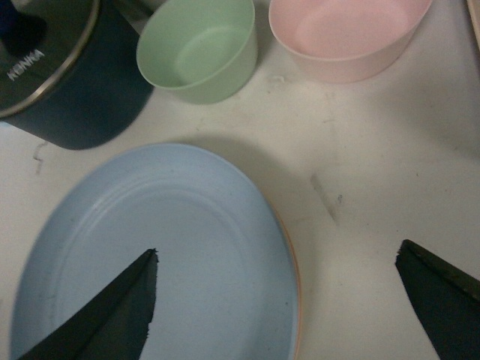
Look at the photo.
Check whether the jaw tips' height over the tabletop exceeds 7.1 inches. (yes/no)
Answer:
No.
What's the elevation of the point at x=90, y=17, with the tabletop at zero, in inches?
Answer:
4 inches.
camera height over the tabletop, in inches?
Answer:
9 inches.
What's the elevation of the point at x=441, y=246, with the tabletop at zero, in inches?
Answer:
0 inches.
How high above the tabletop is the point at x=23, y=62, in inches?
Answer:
4 inches.
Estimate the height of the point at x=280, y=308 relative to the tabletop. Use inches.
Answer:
1 inch.
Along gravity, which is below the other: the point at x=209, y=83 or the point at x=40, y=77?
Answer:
The point at x=209, y=83.
